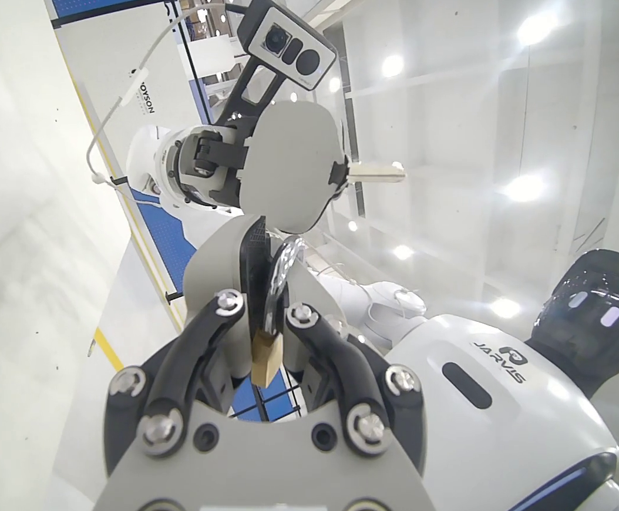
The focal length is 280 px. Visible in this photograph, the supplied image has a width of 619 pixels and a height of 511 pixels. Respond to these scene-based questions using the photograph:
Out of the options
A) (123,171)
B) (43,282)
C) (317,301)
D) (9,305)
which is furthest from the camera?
(123,171)

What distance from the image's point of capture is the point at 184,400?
6.3 cm

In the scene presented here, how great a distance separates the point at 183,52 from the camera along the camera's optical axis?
2.35m

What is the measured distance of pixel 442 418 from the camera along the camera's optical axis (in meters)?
0.39

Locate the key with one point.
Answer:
[377,173]

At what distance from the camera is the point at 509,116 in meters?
3.27

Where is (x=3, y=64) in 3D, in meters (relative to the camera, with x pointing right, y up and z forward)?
(-0.340, 0.215, 0.239)

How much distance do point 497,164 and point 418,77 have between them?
151.8cm

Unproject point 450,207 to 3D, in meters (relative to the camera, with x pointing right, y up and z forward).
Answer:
(2.058, 0.712, 4.318)

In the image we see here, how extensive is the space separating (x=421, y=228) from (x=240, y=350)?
5.13m

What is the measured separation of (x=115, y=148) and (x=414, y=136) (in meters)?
3.91

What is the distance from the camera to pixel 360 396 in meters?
0.07

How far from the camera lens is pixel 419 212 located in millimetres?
4719

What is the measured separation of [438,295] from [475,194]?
6.102 ft

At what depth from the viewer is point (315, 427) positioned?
2.52 inches

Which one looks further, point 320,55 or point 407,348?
point 407,348

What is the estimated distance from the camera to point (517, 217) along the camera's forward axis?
372.2 cm
